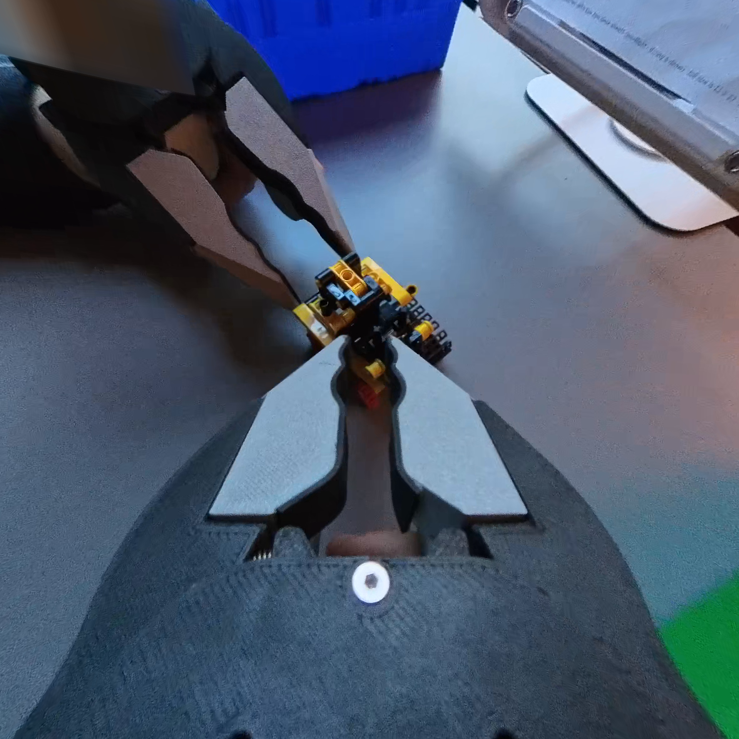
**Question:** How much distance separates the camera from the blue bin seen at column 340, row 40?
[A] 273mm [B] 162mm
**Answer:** A

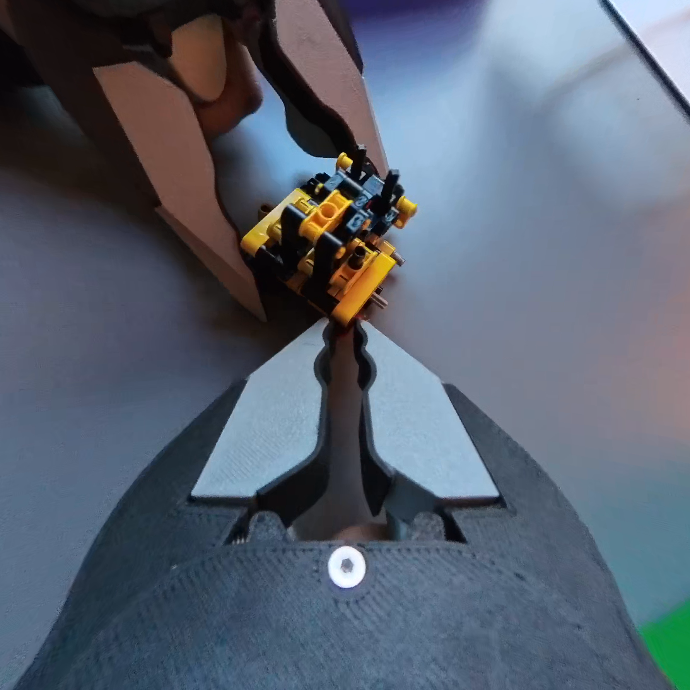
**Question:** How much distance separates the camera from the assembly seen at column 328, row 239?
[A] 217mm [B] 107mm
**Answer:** B

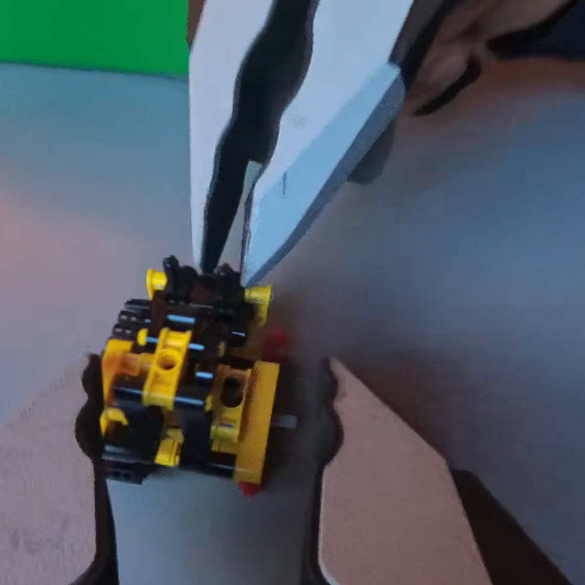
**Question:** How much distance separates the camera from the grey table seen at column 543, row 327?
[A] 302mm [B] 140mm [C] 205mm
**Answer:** C

